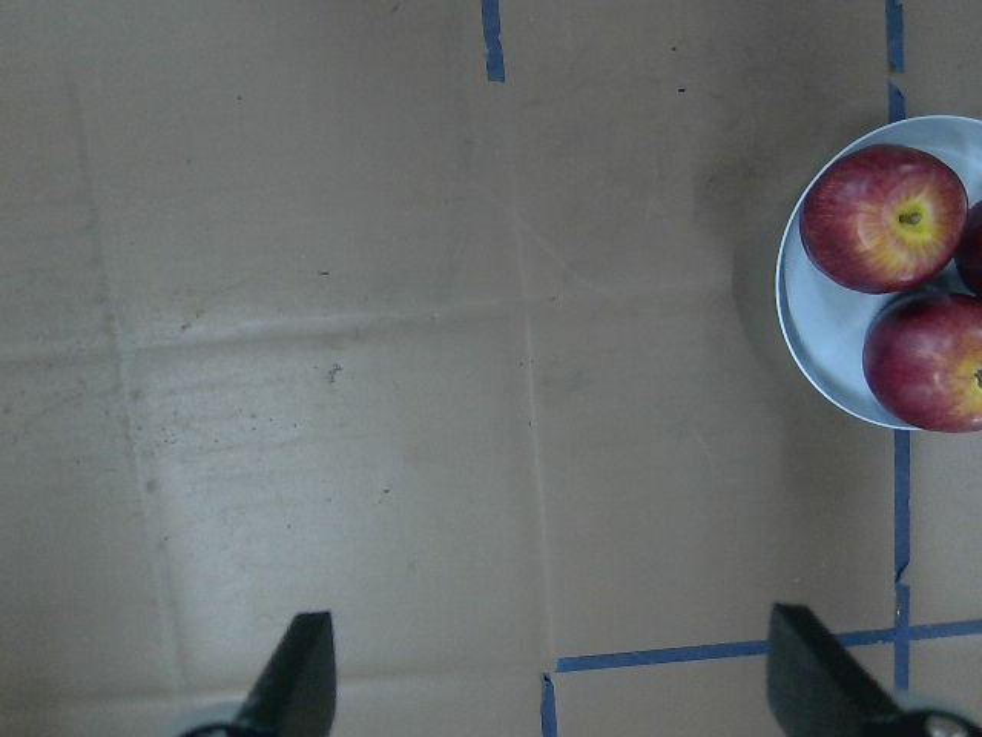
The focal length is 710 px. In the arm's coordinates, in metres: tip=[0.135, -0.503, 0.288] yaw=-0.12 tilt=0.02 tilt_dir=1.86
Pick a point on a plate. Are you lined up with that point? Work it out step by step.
Plate: at (823, 315)
Spot straight below the gripper: (518, 425)
Offset right in the picture: about 0.186 m
Offset up in the picture: about 0.065 m
Picture right, in the arm's axes = (cos(yaw), sin(yaw)) = (cos(-0.12), sin(-0.12)) = (0.993, -0.120)
Picture up, in the arm's axes = (-sin(yaw), cos(yaw)) = (0.120, 0.993)
Move = offset right * picture right + offset up * picture up = 0.186 * (0.993, -0.120) + 0.065 * (0.120, 0.993) = (0.192, 0.042) m
Target = tip + move = (0.135, -0.503) + (0.192, 0.042) = (0.327, -0.461) m
Length of the move = sqrt(0.192^2 + 0.042^2) = 0.197 m
Lined up (within 0.02 m)? 0.197 >= 0.02, so no
